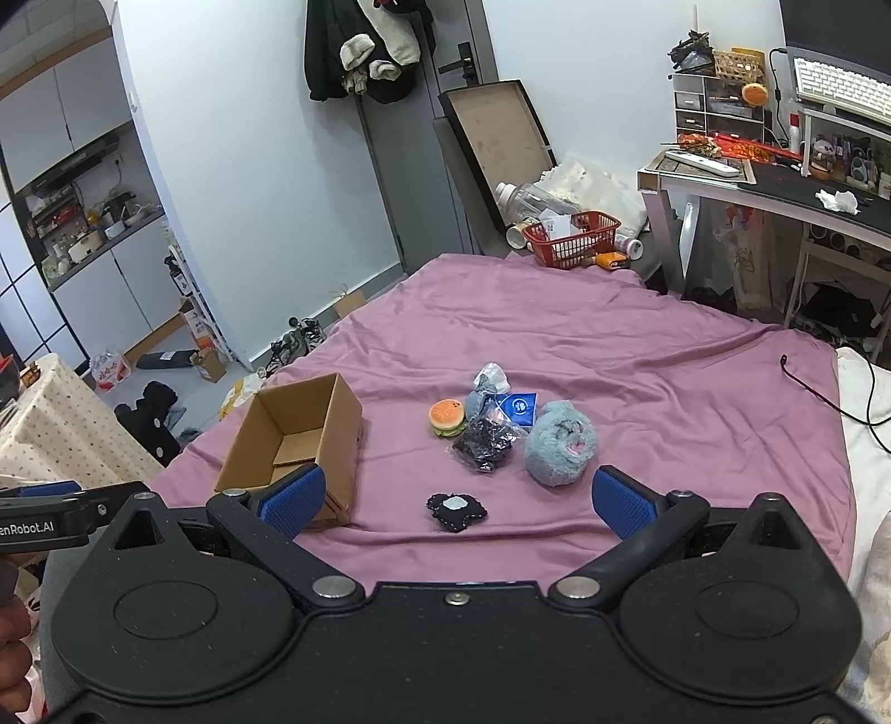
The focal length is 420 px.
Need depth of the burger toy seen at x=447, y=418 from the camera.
52.0 centimeters
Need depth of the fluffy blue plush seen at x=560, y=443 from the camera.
41.6 centimeters
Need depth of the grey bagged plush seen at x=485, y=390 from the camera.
51.7 centimeters
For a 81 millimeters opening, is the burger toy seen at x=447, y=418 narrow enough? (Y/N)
Y
